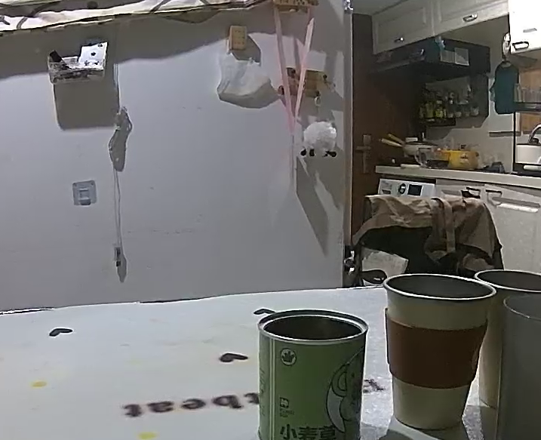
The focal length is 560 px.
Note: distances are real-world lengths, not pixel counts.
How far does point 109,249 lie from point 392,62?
8.543ft

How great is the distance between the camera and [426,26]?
9.741ft

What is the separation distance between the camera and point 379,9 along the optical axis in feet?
11.135

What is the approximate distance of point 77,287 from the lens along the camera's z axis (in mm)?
1272

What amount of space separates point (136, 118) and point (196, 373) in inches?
36.03

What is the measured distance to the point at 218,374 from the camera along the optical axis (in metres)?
0.479

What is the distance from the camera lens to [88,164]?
1.258 metres

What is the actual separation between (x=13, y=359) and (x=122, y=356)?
0.115 meters

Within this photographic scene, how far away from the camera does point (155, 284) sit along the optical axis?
4.334 feet

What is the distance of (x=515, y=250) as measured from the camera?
7.393 feet

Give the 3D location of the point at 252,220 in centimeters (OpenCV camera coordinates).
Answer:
(-4.4, 0.2, 137.1)

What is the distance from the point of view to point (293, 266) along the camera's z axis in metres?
1.408

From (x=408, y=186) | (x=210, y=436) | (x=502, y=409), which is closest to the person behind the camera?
(x=502, y=409)

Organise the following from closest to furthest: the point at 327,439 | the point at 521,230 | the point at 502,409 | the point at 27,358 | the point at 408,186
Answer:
1. the point at 502,409
2. the point at 327,439
3. the point at 27,358
4. the point at 521,230
5. the point at 408,186

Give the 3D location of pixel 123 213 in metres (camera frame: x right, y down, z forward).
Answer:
(-0.344, -0.022, 1.291)

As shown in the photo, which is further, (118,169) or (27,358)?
(118,169)

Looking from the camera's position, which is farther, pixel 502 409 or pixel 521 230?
pixel 521 230

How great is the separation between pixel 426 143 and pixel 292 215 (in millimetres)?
2453

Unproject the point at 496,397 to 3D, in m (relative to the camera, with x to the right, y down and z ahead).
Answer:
(0.178, 0.133, 0.398)

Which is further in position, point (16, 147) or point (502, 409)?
point (16, 147)

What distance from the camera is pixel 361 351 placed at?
1.127 feet

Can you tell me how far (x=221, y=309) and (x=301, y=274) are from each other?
2.415 feet

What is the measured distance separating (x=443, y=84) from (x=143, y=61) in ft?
8.745
